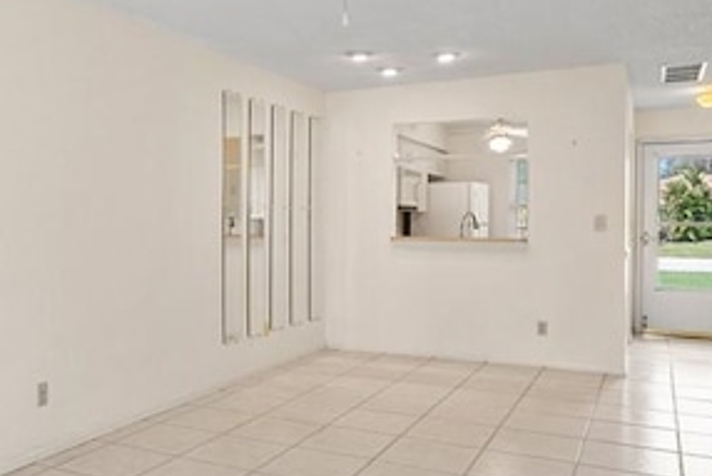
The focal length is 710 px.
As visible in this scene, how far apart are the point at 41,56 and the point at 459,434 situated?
10.3 ft

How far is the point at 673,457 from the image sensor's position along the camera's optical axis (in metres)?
4.07

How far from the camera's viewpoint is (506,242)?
248 inches

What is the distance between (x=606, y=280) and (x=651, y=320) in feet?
9.39

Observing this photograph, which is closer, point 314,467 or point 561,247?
point 314,467

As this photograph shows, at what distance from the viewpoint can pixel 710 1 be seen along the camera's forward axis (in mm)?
4336

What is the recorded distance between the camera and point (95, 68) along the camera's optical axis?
3832 mm

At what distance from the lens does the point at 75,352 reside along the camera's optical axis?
12.2 feet

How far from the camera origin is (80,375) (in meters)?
3.76

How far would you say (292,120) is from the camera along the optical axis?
6.25 metres

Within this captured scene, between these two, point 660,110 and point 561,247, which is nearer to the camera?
point 561,247

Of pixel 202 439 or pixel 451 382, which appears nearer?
pixel 202 439

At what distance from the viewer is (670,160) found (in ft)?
27.7

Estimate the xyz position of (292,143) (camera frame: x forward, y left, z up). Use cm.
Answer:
(626, 60, 84)

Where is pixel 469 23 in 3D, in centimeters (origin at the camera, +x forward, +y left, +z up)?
(459, -67, 135)

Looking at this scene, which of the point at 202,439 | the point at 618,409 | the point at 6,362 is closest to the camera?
the point at 6,362

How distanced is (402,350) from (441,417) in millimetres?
2034

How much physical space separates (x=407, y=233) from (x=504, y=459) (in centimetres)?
344

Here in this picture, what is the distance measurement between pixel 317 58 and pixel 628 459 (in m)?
3.33

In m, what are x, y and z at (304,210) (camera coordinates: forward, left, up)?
(6.48, 0.50, 0.25)

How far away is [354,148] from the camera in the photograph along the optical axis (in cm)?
672

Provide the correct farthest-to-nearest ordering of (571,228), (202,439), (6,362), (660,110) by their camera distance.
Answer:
(660,110)
(571,228)
(202,439)
(6,362)

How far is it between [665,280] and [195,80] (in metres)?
5.96
